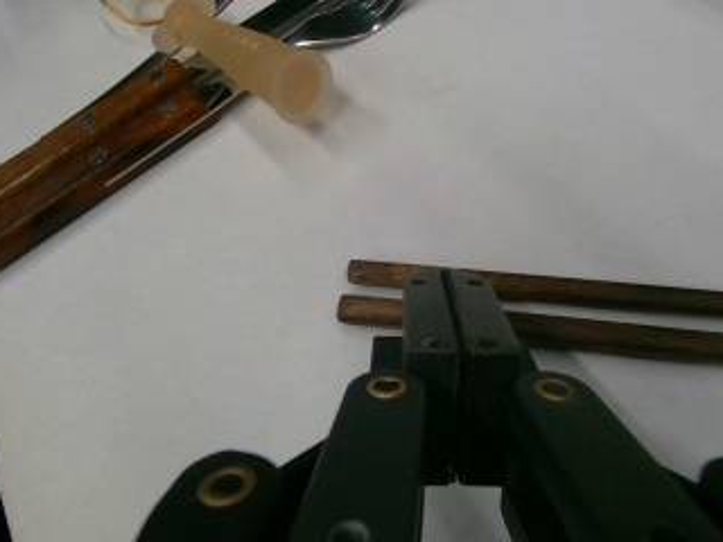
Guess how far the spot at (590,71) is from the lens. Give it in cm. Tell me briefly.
The spot at (590,71) sits 14.0 centimeters from the camera.
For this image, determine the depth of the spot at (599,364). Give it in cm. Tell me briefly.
The range from the camera to the spot at (599,364) is 10.5 centimeters.
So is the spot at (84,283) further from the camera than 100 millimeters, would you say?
yes
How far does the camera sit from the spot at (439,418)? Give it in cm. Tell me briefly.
The camera is separated from the spot at (439,418) by 7.0 centimeters.
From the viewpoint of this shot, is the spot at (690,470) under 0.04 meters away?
no
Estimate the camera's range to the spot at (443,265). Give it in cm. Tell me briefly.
The range from the camera to the spot at (443,265) is 12.5 centimeters.
